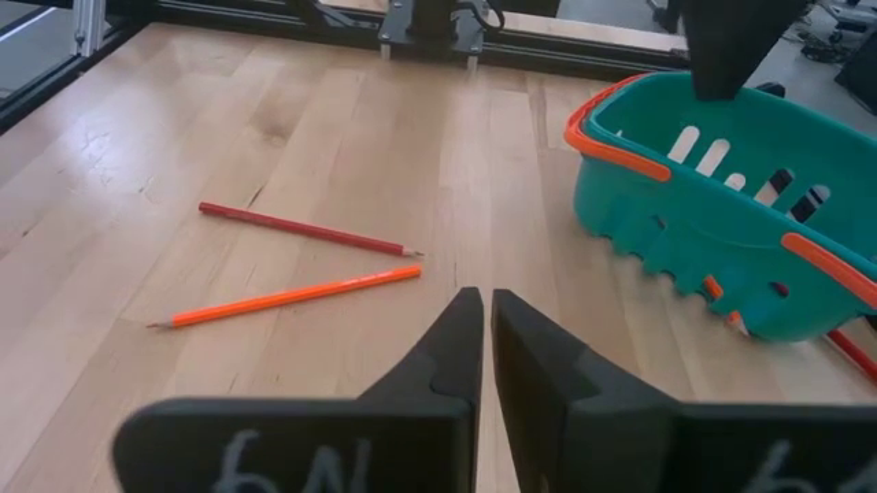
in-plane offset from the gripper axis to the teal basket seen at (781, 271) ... 19.6 cm right; 5.2 cm down
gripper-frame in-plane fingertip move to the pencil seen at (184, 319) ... 16.8 cm left; 8.3 cm down
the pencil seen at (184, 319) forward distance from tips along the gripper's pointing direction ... 14.4 cm
